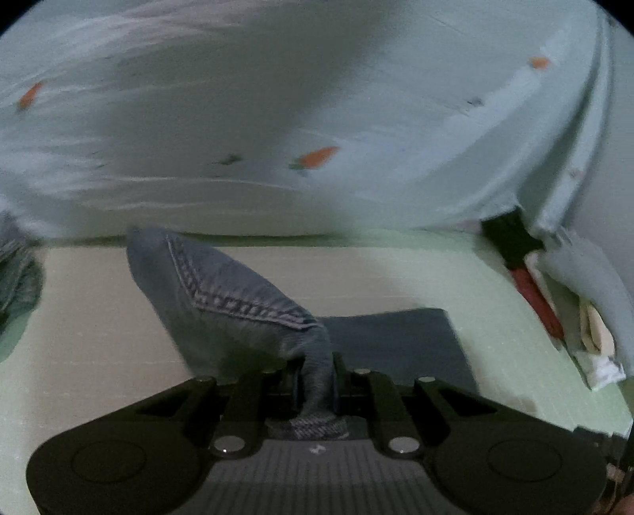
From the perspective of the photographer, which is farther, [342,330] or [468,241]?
[468,241]

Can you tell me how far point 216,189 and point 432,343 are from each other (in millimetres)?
377

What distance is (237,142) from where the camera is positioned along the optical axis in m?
0.362

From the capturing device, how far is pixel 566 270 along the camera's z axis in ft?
1.411

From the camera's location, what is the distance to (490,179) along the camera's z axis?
570mm

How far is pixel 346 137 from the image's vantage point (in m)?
0.406

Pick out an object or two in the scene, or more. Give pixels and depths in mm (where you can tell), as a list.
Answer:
- green checked mat (416,269): 516 mm
- jeans (237,305)
- pale blue sheet (357,119): 383 mm

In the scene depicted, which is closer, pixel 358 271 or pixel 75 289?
pixel 75 289

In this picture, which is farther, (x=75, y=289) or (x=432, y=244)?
(x=432, y=244)

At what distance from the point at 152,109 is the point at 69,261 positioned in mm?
276

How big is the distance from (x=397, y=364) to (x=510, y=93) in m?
0.534

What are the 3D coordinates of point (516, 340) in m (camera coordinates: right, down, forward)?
(0.340, 0.096, 0.418)

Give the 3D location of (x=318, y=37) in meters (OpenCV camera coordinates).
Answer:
(0.000, -0.308, 0.273)

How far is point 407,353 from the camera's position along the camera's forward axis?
1.121ft

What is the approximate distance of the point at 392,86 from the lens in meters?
0.346

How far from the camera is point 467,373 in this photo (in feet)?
1.103

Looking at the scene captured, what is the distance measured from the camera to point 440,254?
579 mm

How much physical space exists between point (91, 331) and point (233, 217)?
0.278 m
